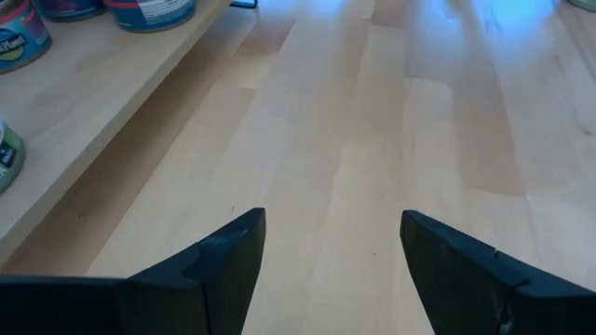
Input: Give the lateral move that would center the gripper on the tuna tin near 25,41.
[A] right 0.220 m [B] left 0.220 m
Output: B
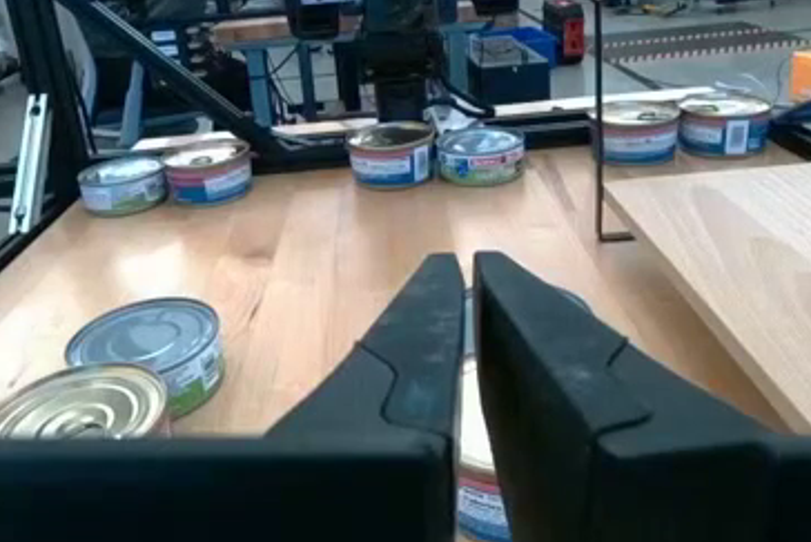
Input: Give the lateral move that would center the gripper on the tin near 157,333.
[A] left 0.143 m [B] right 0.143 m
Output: A
